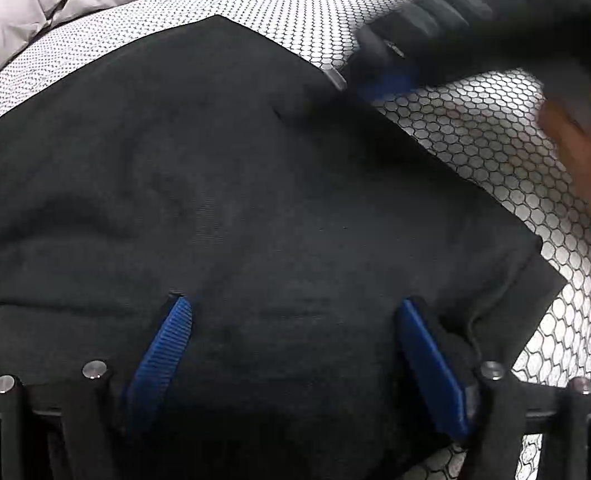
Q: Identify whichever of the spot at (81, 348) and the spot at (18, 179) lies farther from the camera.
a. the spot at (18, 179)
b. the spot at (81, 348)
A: a.
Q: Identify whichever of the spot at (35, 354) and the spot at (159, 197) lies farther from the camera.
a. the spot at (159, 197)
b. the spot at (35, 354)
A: a.
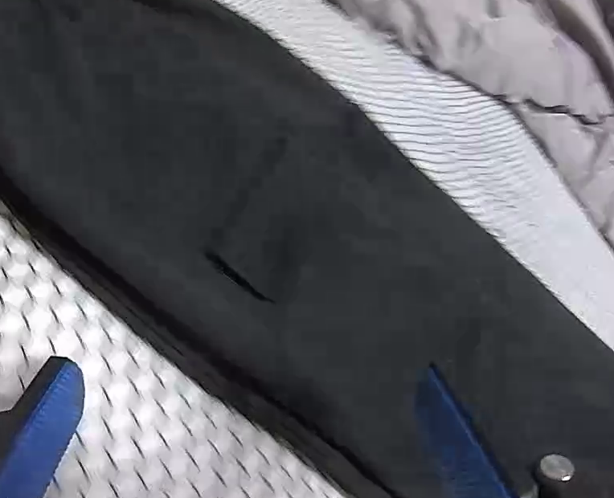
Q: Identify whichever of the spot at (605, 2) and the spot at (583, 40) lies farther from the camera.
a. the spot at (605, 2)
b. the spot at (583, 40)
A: a.
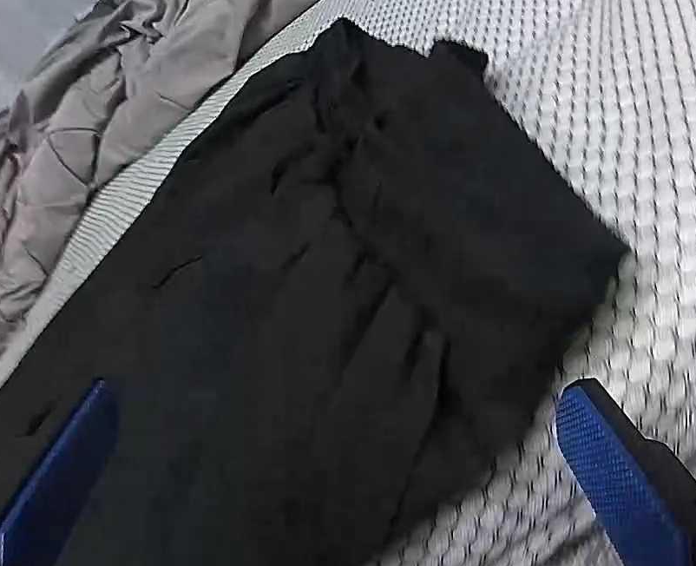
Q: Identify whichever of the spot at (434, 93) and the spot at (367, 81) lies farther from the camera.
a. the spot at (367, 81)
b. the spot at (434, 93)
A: a.
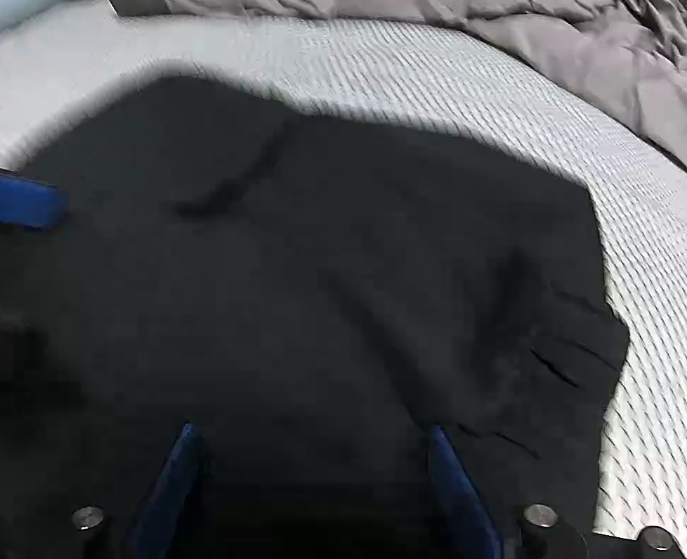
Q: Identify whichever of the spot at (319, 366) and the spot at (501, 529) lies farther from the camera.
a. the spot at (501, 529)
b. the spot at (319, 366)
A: b.
